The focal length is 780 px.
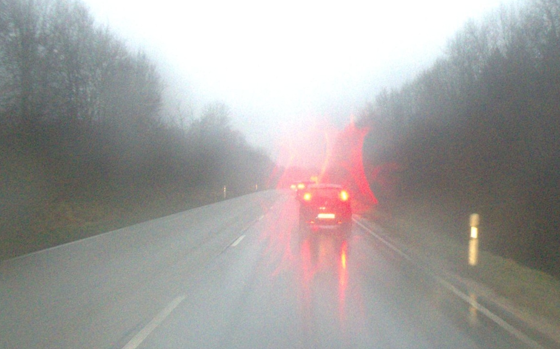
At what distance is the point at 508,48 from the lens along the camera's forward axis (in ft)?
101

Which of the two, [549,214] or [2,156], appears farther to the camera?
[2,156]

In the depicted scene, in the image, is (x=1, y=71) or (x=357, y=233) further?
(x=1, y=71)

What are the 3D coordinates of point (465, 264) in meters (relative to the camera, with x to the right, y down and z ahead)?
(3.65, 1.69, 15.10)

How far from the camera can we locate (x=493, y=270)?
1317 centimetres

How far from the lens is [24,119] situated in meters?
30.3

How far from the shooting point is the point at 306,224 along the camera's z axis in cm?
2345

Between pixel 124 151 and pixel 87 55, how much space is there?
704cm

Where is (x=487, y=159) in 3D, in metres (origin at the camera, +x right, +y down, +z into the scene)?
(8.14, -0.58, 30.08)

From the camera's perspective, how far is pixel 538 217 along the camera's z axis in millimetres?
21556

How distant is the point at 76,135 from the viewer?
123 feet

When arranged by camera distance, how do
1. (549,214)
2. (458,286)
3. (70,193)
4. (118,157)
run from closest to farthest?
(458,286) < (549,214) < (70,193) < (118,157)

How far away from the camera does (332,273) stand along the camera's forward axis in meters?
23.5

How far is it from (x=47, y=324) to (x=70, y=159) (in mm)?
28580

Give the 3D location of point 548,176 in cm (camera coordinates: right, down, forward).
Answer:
(840, 7, 2393)

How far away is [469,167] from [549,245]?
344 inches

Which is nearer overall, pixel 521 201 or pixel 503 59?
pixel 521 201

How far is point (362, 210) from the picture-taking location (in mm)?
23473

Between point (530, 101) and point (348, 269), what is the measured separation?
10361mm

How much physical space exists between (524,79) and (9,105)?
1836 centimetres

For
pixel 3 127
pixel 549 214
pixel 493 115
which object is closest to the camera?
pixel 549 214

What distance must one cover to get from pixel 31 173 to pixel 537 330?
2696 centimetres

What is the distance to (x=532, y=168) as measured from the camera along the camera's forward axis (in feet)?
79.0
